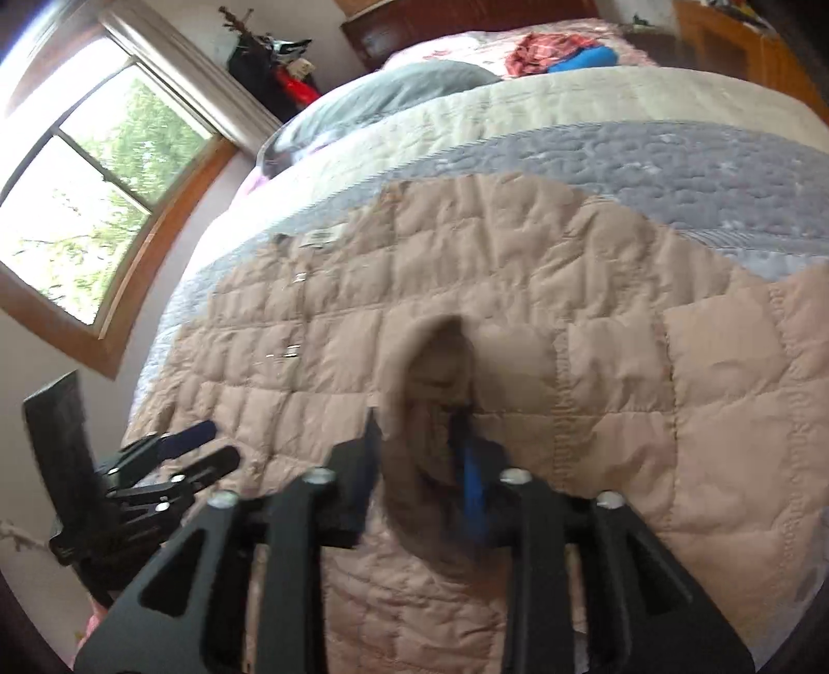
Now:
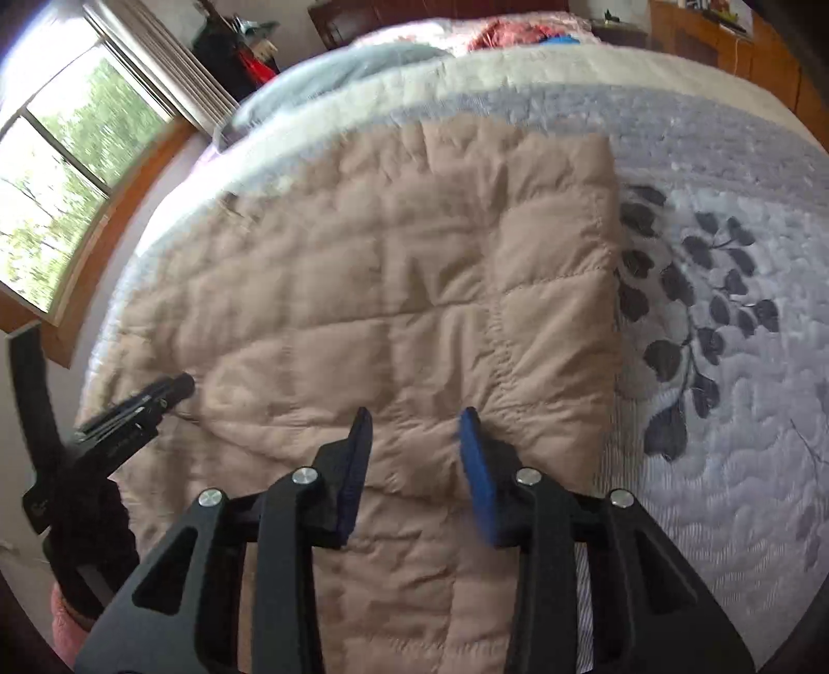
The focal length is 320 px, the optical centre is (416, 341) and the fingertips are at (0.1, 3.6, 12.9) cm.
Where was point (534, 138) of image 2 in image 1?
[595, 205]
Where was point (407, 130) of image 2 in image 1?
[463, 187]
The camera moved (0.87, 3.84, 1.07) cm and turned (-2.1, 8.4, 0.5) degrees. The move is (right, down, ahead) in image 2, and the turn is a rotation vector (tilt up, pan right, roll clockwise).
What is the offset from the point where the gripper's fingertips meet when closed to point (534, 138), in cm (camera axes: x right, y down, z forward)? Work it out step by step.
Match in image 1: (595, 205)
Lens distortion: too large to triangulate
Depth ≈ 16.5 cm
Right of the camera ≈ 7.6 cm
Down from the camera ≈ -13.0 cm
From the fingertips = (right, down, depth) - fingertips = (7.6, -13.0, 16.5) - (0.1, 3.6, 12.9) = (7.5, -16.6, 3.6) cm
Between the fingers? no
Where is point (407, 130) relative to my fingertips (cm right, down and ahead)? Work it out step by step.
Match in image 1: (463, 187)
Lens distortion: too large to triangulate
Depth ≈ 22.4 cm
Right of the camera ≈ -0.8 cm
Down from the camera ≈ -17.6 cm
From the fingertips = (right, down, depth) - fingertips = (-0.8, -17.6, 22.4) - (0.1, 3.6, 12.9) = (-0.9, -21.2, 9.5) cm
Between the fingers? no
